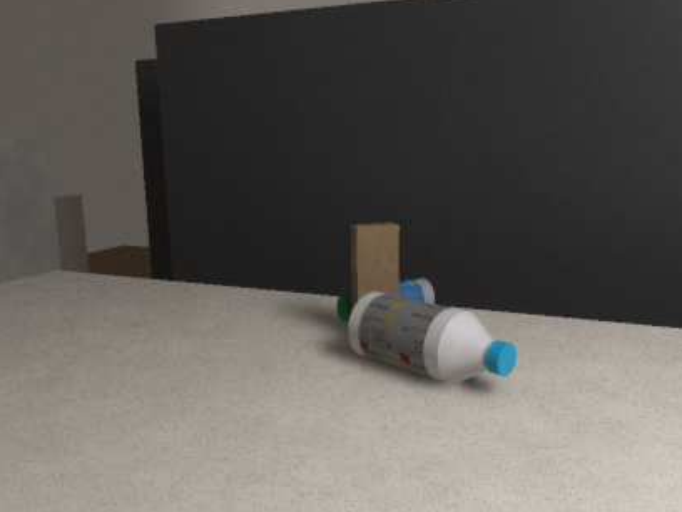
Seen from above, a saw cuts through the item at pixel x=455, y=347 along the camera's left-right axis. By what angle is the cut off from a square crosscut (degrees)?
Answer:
43
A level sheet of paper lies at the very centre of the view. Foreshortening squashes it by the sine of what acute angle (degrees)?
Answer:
10
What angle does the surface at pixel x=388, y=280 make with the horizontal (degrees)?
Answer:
90
